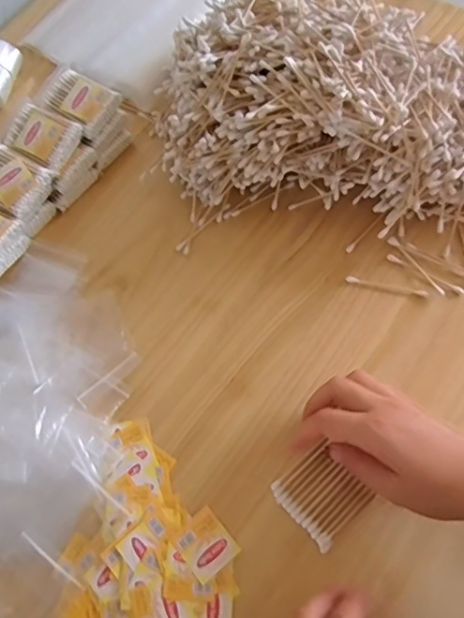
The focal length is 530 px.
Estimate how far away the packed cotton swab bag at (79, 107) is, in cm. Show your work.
Edge pixels: (49, 78), (108, 120)
Real size ≈ 7.7 cm
Size in pixels = √((108 - 49)² + (120 - 78)²) = 72 px
Distance = focal length × real size / size in pixels = 530 × 7.7 / 72 = 56.7 cm
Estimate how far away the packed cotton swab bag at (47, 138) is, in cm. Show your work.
Edge pixels: (14, 117), (74, 152)
Real size ≈ 7.1 cm
Size in pixels = √((74 - 14)² + (152 - 117)²) = 69 px
Distance = focal length × real size / size in pixels = 530 × 7.1 / 69 = 54.5 cm
